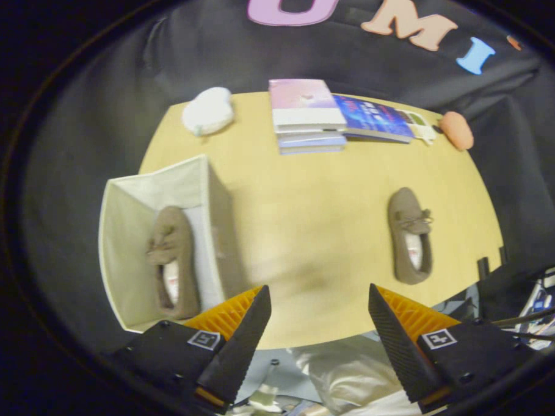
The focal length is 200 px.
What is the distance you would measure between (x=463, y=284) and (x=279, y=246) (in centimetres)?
50.0

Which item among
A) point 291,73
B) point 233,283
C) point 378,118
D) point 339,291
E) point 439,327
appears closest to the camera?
point 439,327

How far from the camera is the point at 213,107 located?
425 millimetres

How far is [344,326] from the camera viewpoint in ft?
0.993

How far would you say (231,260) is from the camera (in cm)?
29.1

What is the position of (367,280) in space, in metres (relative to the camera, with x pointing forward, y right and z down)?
(0.338, 0.171, 0.166)

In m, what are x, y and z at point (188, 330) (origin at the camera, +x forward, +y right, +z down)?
(0.071, -0.048, 0.064)

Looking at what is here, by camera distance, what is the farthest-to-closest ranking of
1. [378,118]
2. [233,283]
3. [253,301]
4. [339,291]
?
[378,118] → [339,291] → [233,283] → [253,301]

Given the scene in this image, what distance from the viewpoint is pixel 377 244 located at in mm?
369

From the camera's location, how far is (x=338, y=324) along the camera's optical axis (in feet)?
1.001

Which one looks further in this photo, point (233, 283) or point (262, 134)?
point (262, 134)

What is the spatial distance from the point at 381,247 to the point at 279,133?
13.98 inches

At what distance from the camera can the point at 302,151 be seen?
463mm

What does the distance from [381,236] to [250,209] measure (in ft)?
0.919

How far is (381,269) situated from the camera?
0.346 meters

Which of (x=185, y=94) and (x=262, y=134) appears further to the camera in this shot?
(x=185, y=94)

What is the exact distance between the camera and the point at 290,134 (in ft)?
1.373

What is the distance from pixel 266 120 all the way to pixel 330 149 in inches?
8.28

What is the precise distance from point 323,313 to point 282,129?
1.420 ft

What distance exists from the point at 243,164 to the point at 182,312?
1.211ft

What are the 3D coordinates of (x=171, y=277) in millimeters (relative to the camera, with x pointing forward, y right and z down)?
(312, -204, 139)

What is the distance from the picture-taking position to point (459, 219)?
1.278ft

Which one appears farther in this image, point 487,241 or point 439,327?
point 487,241
